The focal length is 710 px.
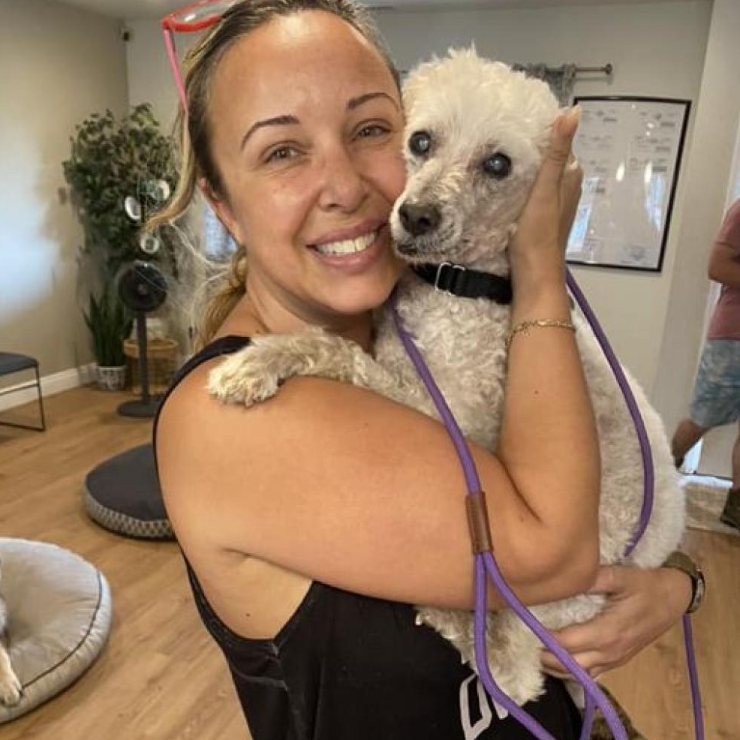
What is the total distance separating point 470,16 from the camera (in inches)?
187

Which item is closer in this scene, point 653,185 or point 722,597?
point 722,597

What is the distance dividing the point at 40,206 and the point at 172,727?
159 inches

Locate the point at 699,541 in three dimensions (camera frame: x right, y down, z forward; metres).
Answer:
(1.63, 0.85, 3.53)

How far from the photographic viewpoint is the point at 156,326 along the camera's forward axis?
569cm

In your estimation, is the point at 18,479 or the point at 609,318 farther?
the point at 609,318

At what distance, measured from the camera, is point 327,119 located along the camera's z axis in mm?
820

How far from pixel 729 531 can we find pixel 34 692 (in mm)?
3213

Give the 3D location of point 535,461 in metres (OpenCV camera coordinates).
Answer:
(0.17, 0.09, 0.74)

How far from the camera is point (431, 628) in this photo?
81 cm

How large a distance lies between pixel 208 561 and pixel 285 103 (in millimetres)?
523

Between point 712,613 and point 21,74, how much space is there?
16.9 ft

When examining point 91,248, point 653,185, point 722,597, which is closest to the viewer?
point 722,597

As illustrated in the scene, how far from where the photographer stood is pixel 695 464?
4362mm

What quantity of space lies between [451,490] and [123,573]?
2.70 m

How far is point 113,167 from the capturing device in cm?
505

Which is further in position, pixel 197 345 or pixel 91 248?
pixel 91 248

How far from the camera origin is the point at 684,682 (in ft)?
8.40

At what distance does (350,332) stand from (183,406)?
0.38m

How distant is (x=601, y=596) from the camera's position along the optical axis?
3.31 ft

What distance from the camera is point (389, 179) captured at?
3.15ft

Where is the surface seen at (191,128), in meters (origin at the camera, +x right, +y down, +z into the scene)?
(-0.24, -0.32, 0.95)

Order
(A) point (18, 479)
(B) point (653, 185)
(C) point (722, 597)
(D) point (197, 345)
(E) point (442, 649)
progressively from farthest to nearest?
(B) point (653, 185)
(A) point (18, 479)
(C) point (722, 597)
(D) point (197, 345)
(E) point (442, 649)
